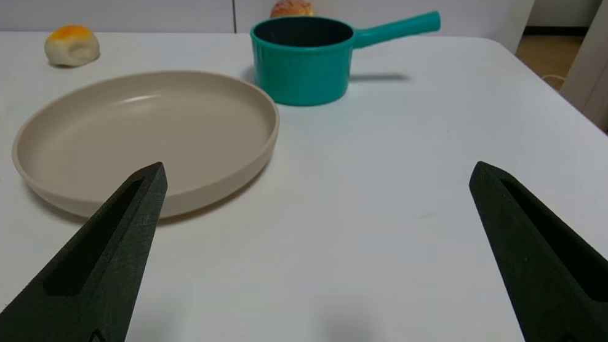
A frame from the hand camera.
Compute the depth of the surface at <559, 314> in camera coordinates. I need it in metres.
~0.083 m.

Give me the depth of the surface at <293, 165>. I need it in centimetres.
~34.6 cm.

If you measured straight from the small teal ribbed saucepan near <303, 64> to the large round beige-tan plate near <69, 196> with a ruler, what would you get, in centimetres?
~24.7 cm.

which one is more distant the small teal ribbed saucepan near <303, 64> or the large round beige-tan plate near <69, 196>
The small teal ribbed saucepan.

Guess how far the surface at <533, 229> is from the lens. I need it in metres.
~0.096 m.

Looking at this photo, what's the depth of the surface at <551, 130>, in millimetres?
~417 mm.

